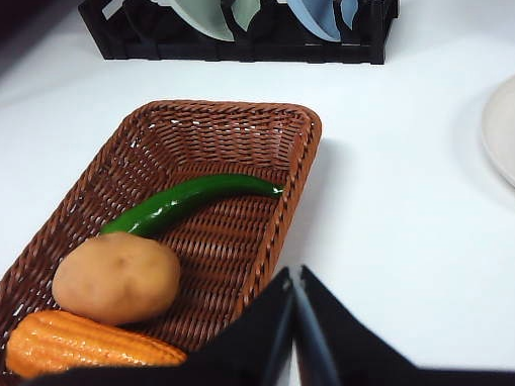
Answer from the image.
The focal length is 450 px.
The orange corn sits 30.2 cm from the camera.
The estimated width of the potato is 8.5 cm.
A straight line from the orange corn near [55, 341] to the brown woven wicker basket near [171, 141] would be 22.8 cm long.
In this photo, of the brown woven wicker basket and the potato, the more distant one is the brown woven wicker basket.
